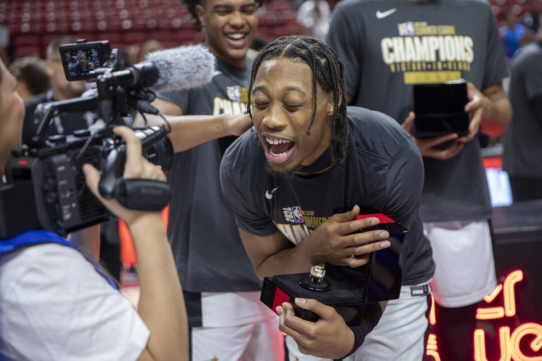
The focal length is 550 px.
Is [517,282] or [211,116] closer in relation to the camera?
[211,116]

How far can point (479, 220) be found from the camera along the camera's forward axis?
221cm

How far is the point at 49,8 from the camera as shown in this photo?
11.3 m

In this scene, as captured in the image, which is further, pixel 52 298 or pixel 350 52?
pixel 350 52

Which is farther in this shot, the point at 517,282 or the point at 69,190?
the point at 517,282

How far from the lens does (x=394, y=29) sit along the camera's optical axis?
211 centimetres

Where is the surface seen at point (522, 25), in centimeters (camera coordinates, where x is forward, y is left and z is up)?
(988, -453, 279)

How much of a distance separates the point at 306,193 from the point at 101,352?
29.1 inches

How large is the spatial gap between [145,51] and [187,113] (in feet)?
11.8

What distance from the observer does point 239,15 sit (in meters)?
2.12

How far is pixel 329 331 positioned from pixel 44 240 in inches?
27.0

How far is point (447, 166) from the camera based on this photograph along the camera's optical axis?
216 cm

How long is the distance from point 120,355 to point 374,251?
0.65 metres

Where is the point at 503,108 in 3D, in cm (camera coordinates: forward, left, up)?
(226, -96, 29)

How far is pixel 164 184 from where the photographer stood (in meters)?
1.11

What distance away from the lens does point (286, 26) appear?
10.1 metres

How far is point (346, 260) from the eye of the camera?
1.43 meters

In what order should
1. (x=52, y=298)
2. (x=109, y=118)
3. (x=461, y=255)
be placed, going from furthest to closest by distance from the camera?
(x=461, y=255) > (x=109, y=118) > (x=52, y=298)

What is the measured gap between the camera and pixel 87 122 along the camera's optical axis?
11.4 ft

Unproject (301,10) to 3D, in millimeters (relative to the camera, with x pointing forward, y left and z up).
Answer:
(8812, -482, 2727)

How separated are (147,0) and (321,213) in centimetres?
1150

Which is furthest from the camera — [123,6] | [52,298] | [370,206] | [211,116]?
[123,6]

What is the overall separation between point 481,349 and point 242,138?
1.50 metres
